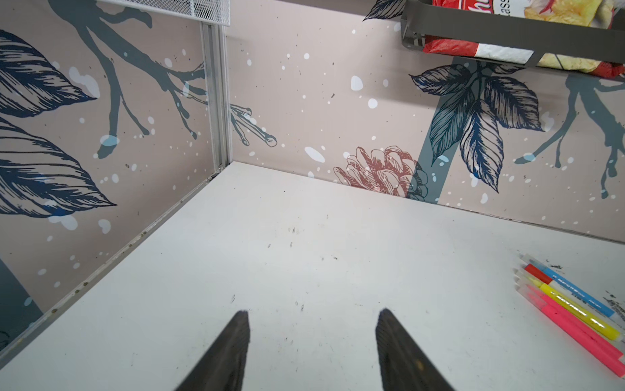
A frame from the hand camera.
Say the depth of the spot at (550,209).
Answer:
The depth is 60.6 cm.
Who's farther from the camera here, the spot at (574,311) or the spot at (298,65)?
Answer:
The spot at (298,65), it's more distant.
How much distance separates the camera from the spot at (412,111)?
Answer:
Close to 56.1 cm.
